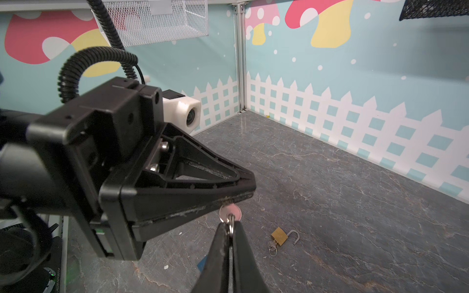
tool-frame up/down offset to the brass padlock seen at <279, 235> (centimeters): down by 22
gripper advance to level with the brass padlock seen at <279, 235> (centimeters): 15
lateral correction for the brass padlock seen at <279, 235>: right
